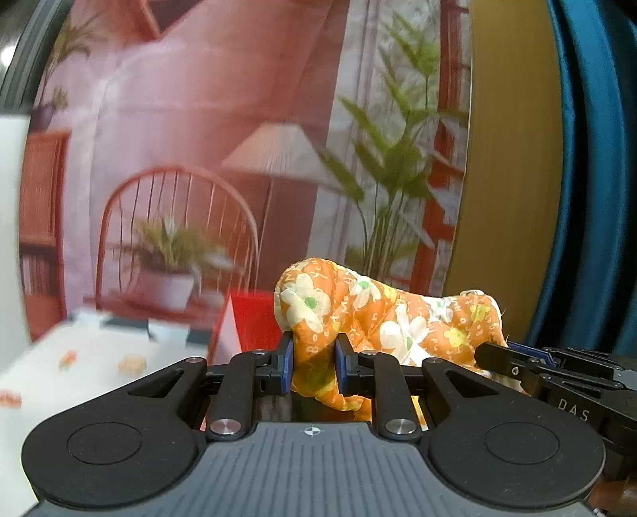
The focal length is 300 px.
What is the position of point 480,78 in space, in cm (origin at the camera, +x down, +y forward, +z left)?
(-56.3, 65.6, -50.6)

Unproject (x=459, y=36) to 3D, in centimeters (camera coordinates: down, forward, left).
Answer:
(-71.4, 62.9, -45.6)

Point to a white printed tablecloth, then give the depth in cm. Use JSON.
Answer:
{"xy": [80, 358], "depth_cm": 37.0}

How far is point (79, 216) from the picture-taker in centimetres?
60.2

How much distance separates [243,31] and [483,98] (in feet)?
2.289

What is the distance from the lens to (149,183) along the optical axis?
2.050 feet

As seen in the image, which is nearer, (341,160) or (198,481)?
(198,481)

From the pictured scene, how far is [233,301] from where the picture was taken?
44.4cm

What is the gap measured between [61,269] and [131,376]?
0.518 m

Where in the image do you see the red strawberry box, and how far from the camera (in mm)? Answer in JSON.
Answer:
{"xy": [249, 318], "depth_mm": 445}

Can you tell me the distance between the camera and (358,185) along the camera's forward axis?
0.704 metres

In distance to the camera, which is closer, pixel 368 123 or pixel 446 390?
pixel 446 390

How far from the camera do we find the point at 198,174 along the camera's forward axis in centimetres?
64.2

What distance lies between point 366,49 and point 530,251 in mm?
733

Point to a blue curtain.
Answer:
[589, 199]

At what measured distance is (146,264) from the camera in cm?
67.1

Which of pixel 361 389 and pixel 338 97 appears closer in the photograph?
pixel 361 389

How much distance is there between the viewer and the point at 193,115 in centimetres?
60.4

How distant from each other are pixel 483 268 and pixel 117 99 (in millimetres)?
1104

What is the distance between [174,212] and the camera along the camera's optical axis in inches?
25.77
